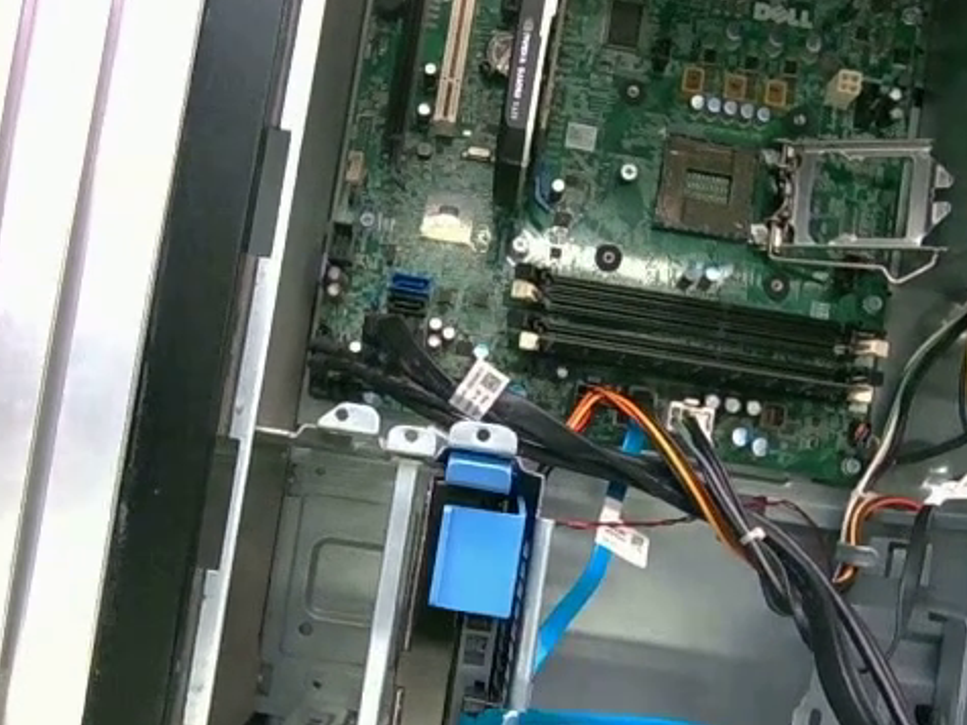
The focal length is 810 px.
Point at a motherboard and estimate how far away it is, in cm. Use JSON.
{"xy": [626, 174], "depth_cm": 35.1}
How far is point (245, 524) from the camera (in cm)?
29.3
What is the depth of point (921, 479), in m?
0.361
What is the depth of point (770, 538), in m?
0.295
